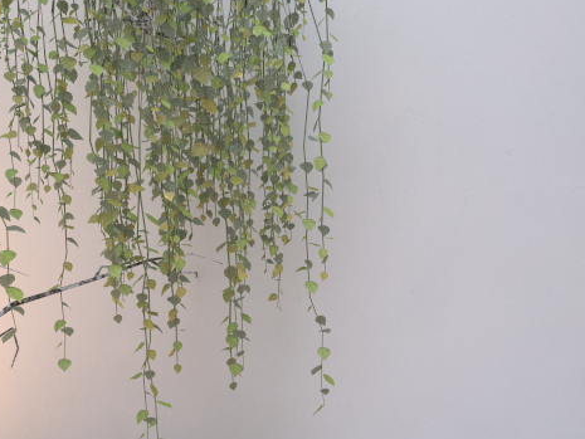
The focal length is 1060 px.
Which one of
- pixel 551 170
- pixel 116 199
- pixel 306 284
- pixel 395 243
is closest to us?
pixel 116 199

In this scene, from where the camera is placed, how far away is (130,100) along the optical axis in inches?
79.7

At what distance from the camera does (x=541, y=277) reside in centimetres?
254

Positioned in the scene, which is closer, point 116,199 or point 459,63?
point 116,199

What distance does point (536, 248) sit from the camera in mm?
2541

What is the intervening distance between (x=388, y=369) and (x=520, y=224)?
506 mm

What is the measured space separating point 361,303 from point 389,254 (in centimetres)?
15

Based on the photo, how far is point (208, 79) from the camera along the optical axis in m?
2.21

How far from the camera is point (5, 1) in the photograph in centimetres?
194

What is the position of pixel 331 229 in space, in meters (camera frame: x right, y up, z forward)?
(0.10, -0.03, 2.74)

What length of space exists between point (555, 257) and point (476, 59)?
0.51 metres

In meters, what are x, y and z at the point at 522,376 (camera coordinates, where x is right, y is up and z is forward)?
(0.57, -0.39, 2.57)

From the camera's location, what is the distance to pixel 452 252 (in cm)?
263

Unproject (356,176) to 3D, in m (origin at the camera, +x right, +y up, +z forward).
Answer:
(0.16, 0.11, 2.71)

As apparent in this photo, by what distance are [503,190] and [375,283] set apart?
405mm

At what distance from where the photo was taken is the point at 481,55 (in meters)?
2.57

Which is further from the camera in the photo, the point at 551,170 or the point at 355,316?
the point at 355,316

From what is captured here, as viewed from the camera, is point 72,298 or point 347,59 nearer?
point 347,59

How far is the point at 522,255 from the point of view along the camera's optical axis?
2.56 meters

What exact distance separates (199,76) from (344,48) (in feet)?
1.93

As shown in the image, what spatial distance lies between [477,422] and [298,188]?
2.47ft

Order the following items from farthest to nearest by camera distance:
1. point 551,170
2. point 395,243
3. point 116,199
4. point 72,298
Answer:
point 72,298 > point 395,243 > point 551,170 > point 116,199

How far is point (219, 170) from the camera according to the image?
2364mm
